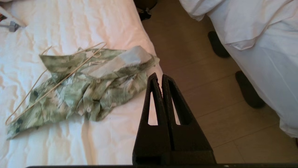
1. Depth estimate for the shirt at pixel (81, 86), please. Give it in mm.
Approximately 432 millimeters
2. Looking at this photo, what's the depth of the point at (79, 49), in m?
Approximately 0.563 meters
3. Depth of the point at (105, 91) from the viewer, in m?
Approximately 0.436 meters
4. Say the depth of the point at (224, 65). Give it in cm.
Approximately 117.5 centimeters
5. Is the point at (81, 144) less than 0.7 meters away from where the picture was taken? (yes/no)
Yes
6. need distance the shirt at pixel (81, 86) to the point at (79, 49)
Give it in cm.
Approximately 20.2 centimeters
